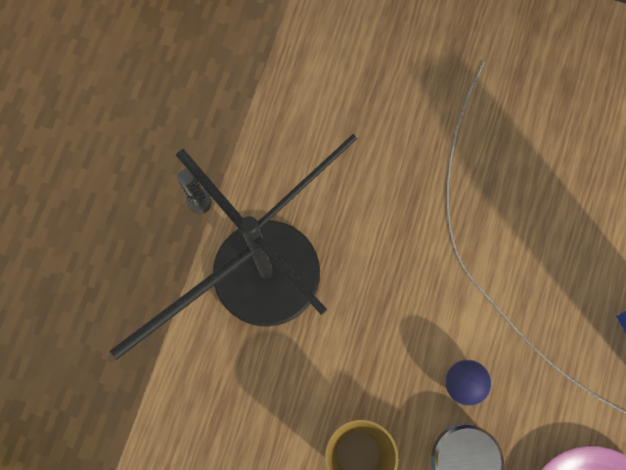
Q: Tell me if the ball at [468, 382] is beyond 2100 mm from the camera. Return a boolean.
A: false
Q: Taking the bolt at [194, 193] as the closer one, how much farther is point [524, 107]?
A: Compared with the bolt at [194, 193], point [524, 107] is farther from the lens by 167 mm.
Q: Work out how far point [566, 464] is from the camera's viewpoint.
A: From the lens, point [566, 464] is about 916 mm away.
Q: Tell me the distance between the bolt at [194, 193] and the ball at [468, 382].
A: A straight line from the bolt at [194, 193] to the ball at [468, 382] would be 403 mm long.
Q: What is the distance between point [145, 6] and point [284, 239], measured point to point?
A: The segment joining point [145, 6] and point [284, 239] has a length of 1265 mm.
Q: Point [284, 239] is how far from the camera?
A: From where the picture was taken, point [284, 239] is about 989 mm away.
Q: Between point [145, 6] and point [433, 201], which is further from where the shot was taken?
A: Between point [433, 201] and point [145, 6], the greater distance from the camera belongs to point [145, 6].
